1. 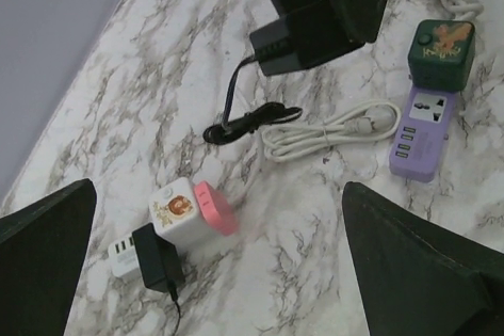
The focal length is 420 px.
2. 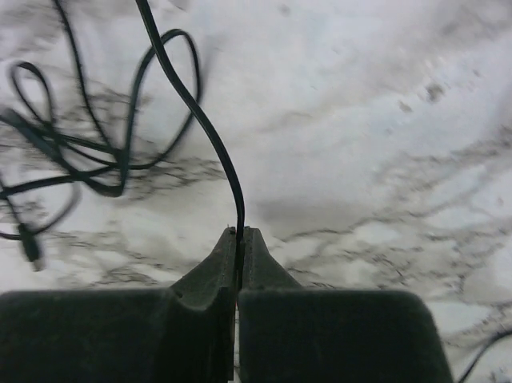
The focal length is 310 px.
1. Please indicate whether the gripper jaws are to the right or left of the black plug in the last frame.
Right
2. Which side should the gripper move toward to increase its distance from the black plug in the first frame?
Right
